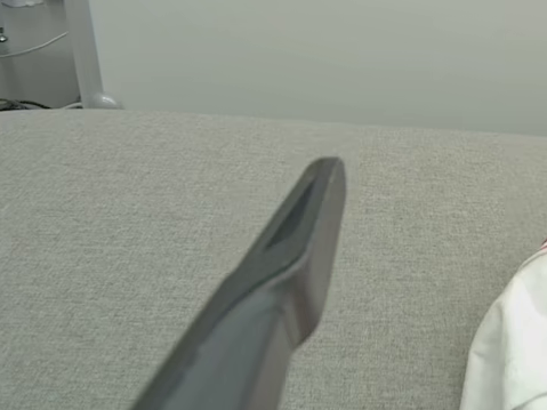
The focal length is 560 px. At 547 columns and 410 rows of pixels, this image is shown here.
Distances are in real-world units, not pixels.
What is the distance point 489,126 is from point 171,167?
1.490ft

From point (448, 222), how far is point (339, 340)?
111 mm

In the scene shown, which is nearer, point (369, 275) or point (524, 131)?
point (369, 275)

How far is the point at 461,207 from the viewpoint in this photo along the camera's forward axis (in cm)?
34.8

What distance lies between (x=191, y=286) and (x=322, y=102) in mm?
457

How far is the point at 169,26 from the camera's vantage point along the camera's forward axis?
70.2 centimetres

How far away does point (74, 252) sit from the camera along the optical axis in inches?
13.31

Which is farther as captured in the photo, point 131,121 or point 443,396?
point 131,121

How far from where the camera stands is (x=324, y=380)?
0.846ft

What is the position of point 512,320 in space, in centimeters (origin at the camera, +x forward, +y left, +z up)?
(21.7, -9.5, -4.8)

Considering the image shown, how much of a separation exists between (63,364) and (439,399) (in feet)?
0.535

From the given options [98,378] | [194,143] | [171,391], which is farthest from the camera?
[194,143]

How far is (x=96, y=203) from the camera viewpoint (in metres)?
0.374

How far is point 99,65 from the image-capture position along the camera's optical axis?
0.758 metres

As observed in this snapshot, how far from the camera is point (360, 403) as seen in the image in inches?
9.73

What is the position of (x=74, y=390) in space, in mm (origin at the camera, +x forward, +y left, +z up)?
(269, 79, -75)

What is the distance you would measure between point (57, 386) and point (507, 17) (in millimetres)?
573

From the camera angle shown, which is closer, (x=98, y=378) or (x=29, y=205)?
(x=98, y=378)

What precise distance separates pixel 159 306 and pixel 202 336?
23.2cm

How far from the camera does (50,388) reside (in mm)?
271

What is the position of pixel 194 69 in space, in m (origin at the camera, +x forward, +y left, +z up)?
(0.730, 0.095, 0.171)

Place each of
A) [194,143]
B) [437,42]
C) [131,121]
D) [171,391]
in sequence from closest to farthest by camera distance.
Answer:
[171,391] < [194,143] < [131,121] < [437,42]

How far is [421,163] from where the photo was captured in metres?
0.400
